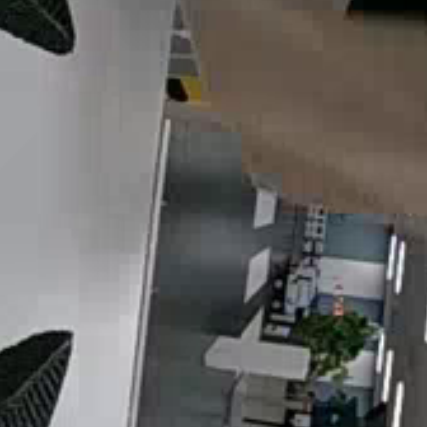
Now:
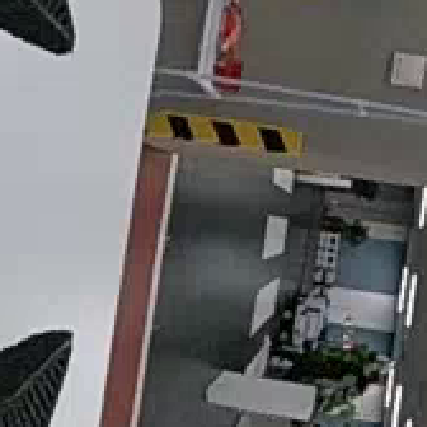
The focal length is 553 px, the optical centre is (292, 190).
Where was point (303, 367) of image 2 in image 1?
[296, 334]
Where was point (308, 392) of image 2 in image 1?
[304, 354]
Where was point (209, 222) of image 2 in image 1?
[201, 197]
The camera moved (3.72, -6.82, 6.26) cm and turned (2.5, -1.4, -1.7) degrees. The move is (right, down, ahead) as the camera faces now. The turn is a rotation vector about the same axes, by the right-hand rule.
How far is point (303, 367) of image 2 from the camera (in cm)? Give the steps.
In image 1: (296, 334)
Lens distortion: small
With the camera's turn undone = (296, 334) rotated by (-2.5, 1.4, 1.7) degrees = (305, 360)
Parallax in y = 360 − 367 = -7 px, too small to triangulate
Depth ≈ 904.7 cm
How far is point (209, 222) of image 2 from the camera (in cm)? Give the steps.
In image 1: (201, 197)
Lens distortion: small
With the camera's turn undone = (201, 197) rotated by (-2.5, 1.4, 1.7) degrees = (214, 219)
Parallax in x = 214 − 209 = 5 px, too small to triangulate
Depth ≈ 409.0 cm
